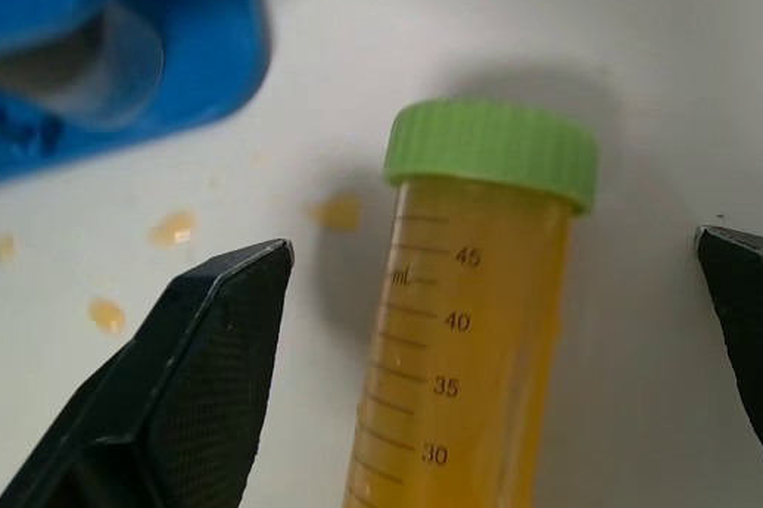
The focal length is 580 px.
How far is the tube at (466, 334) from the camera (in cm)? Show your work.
Actual size ≈ 2.9 cm
Edges: (376, 323), (554, 345)
Size in pixels = sqrt((554 - 376)^2 + (345 - 323)^2) = 179 px
Distance from the camera = focal length * actual size / size in pixels = 580 * 2.9 / 179 = 9.4 cm
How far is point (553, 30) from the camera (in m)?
0.114
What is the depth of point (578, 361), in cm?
10.1
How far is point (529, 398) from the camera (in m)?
0.089
